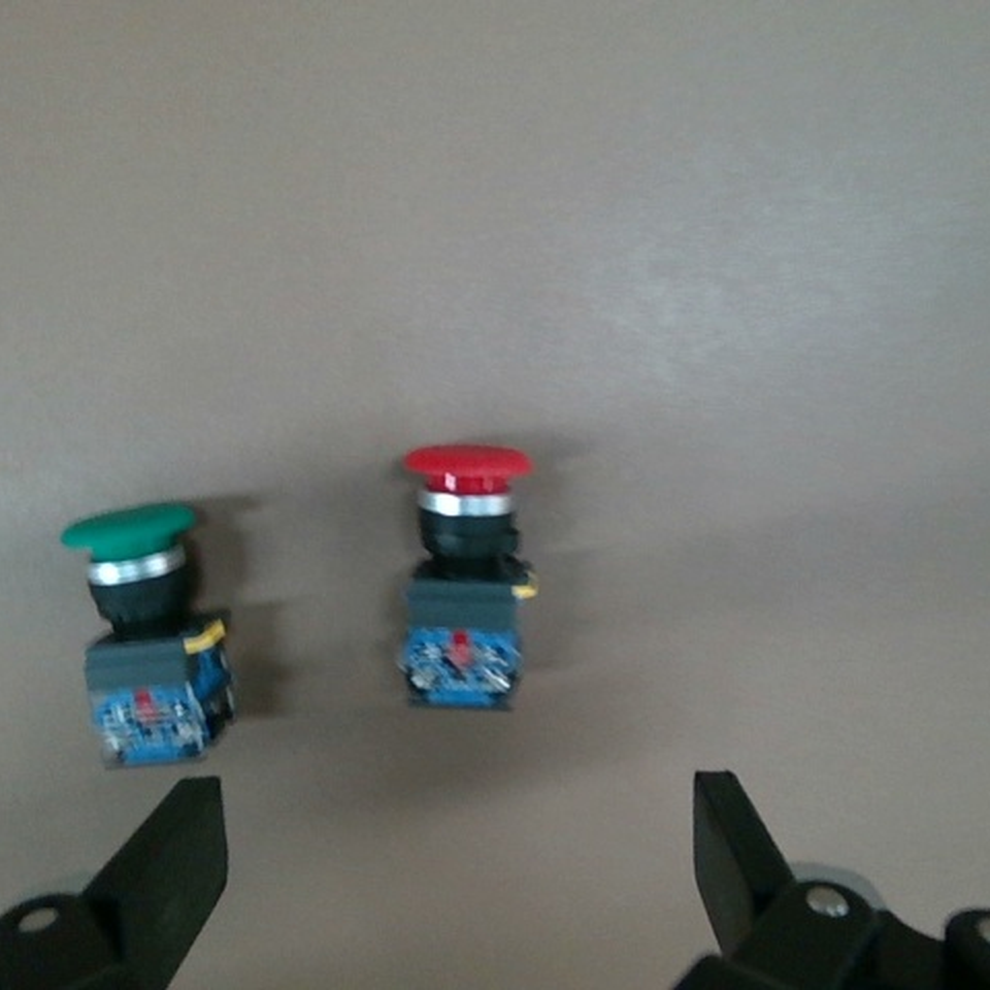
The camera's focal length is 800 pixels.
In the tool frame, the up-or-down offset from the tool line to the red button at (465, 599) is 0.8 inches up.
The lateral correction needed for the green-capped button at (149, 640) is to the left.
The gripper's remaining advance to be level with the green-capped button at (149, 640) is 3.4 inches.
